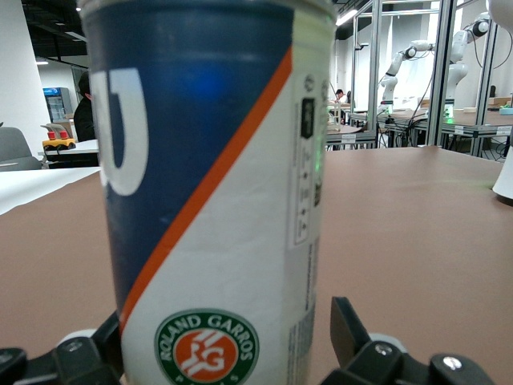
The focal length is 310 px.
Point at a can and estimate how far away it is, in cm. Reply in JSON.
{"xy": [209, 88], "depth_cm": 7.4}
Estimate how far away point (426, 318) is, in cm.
26.8
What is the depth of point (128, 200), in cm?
8.6
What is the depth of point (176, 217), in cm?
8.3
